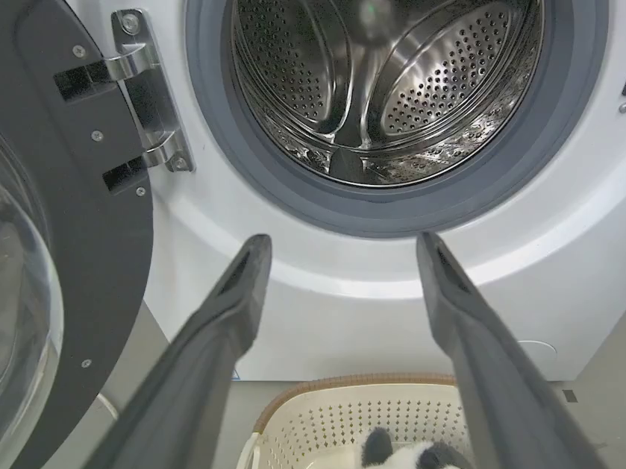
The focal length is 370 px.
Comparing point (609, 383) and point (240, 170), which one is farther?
point (609, 383)

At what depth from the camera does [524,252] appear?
15.12 inches

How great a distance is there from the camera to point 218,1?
0.28 m

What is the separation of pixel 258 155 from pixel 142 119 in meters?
0.10

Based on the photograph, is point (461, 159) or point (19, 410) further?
point (461, 159)

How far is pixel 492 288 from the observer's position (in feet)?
1.34

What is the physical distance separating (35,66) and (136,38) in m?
0.09

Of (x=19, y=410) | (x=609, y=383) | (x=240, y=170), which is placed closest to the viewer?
(x=19, y=410)

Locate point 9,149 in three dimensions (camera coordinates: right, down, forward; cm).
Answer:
(-19.1, -5.4, 24.1)

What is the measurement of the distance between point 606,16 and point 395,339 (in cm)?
41.2

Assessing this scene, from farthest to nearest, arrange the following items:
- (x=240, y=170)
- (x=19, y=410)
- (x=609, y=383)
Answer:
(x=609, y=383) > (x=240, y=170) > (x=19, y=410)

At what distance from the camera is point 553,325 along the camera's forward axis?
0.44 meters

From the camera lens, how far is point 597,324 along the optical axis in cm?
43.5

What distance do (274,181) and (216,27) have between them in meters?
0.14

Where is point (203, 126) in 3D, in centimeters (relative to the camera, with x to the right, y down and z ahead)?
(-10.2, -10.0, 34.6)

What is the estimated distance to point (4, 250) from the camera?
25.8 cm

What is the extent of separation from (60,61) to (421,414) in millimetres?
521

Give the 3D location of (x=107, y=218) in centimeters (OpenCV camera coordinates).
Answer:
(-16.3, -1.3, 30.6)

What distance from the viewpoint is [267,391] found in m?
0.61

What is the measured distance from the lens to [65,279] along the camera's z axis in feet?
0.96

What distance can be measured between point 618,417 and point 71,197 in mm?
742

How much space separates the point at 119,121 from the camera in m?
0.29

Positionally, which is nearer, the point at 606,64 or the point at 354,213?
the point at 606,64
